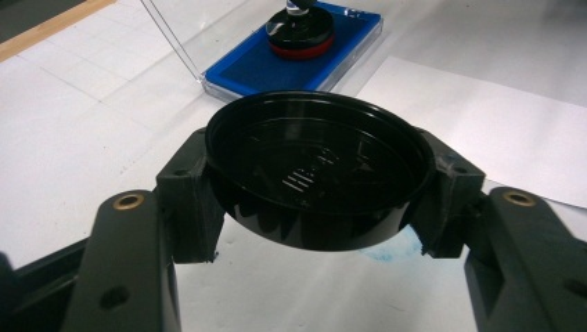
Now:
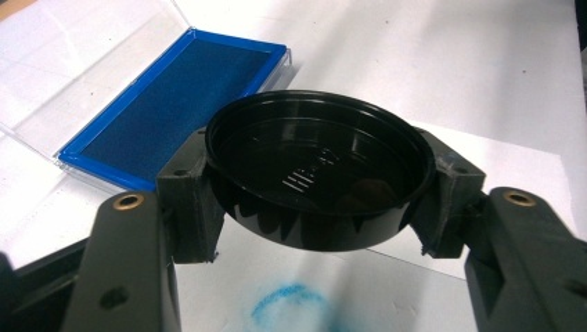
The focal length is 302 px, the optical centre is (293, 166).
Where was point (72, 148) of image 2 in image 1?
[214, 71]
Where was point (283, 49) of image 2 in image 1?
[377, 18]
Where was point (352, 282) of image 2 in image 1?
hidden
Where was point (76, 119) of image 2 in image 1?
[207, 57]
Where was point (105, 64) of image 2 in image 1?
[226, 21]
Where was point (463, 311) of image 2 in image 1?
hidden
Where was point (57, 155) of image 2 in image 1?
[204, 74]
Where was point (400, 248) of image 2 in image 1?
hidden
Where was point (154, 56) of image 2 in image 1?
[265, 18]
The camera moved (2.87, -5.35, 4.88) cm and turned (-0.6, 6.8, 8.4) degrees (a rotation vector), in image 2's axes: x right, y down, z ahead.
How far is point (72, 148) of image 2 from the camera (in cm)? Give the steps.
Same point in image 1: (214, 71)
Lens distortion: small
Corrected for the turn = (214, 71) rotated by (0.6, -6.8, -8.4) degrees = (160, 79)
Disparity in x = 160 − 72 = 88 px
Pixels from centre = 160 − 293 = -133 px
Depth = (focal length × move right − pixels from centre × move ahead) ÷ disparity = (302 × 2.87 − (-133) × 4.88) ÷ 88 = (866.74 − (-649.04)) ÷ 88 = 1515.78 ÷ 88 = 17.2 cm
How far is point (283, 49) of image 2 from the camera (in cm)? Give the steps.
Same point in image 1: (377, 18)
Lens distortion: small
Corrected for the turn = (377, 18) rotated by (0.6, -6.8, -8.4) degrees = (318, 9)
Disparity in y = 9 − 49 = -40 px
Pixels from centre = 9 − 166 = -157 px
Depth = (focal length × move down − pixels from centre × move ahead) ÷ disparity = (302 × (-5.35) − (-157) × 4.88) ÷ (-40) = (-1615.7 − (-766.16)) ÷ (-40) = -849.54 ÷ (-40) = 21.2 cm
